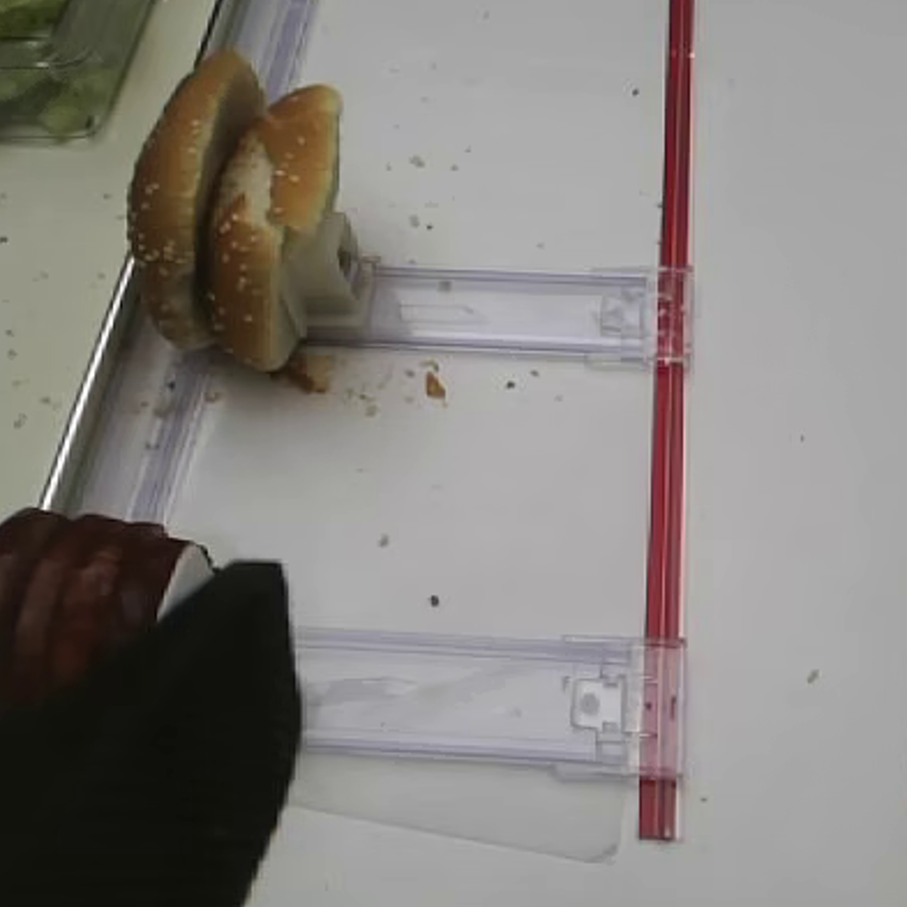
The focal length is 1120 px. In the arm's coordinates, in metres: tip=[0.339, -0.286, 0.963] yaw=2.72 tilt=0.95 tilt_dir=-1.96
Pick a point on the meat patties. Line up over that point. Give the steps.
Meat patties: at (61, 617)
Spot straight below the gripper: (643, 901)
Offset right in the image ≈ -0.136 m
Offset up in the image ≈ 0.055 m
Image right, in the arm's axes = (cos(yaw), sin(yaw)) = (cos(2.72), sin(2.72)) = (-0.912, 0.409)
Image up, in the arm's axes = (-sin(yaw), cos(yaw)) = (-0.409, -0.912)
Move = offset right × image right + offset up × image up = -0.136 × (-0.912, 0.409) + 0.055 × (-0.409, -0.912) = (0.102, -0.106) m
New position = tip + move = (0.339, -0.286) + (0.102, -0.106) = (0.441, -0.392) m
Distance to move = √(0.102² + (-0.106)²) = 0.147 m
Lined up to begin with (within 0.02 m)? 0.147 ≥ 0.02, so no
